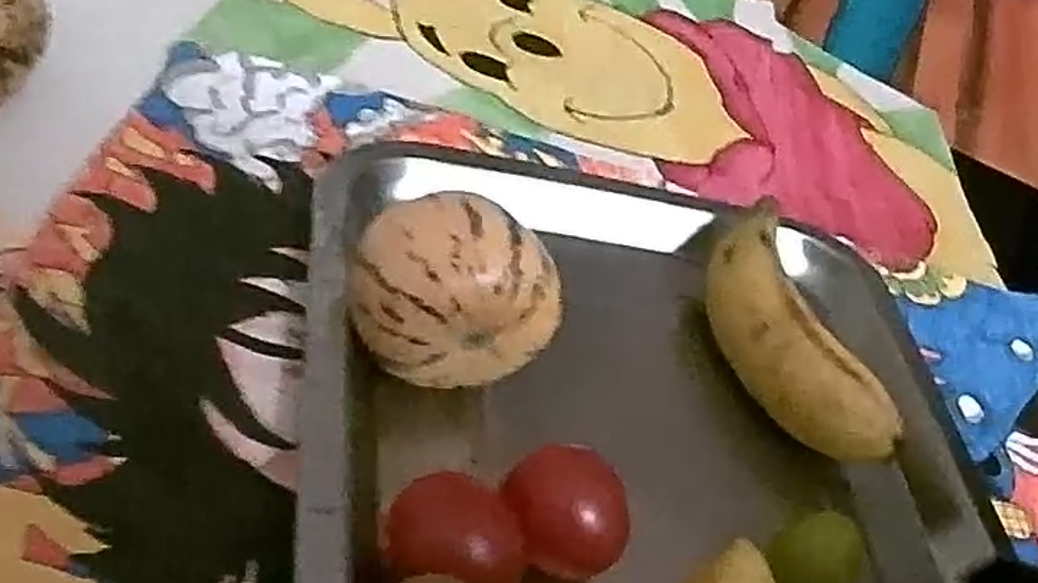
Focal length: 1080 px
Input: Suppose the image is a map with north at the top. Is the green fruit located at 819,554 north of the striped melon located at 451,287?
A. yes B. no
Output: B
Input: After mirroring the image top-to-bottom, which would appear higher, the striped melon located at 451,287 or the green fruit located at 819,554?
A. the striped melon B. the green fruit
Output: B
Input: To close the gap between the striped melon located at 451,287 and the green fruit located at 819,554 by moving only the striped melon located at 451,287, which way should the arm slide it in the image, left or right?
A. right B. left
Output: A
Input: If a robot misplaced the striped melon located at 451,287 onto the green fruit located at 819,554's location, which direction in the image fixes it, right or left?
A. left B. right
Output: A
